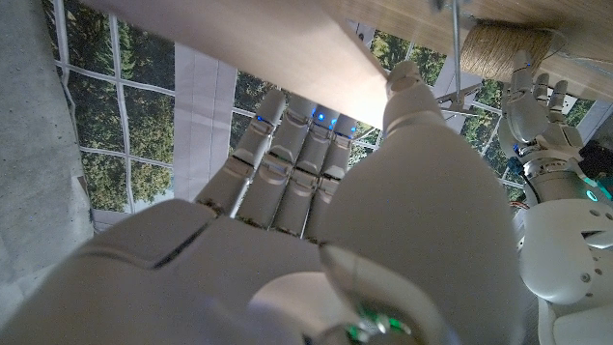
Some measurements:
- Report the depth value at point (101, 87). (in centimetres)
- 57.1 cm.
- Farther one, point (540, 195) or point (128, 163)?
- Point (128, 163).
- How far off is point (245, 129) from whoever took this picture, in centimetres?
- 64.3 cm.
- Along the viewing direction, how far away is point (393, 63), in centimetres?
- 61.1 cm.
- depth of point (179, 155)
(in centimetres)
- 66.0 cm.
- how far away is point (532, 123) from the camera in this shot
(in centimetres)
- 29.7 cm.
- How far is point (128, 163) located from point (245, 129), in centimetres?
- 36.8 cm.
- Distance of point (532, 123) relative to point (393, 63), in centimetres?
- 39.0 cm.
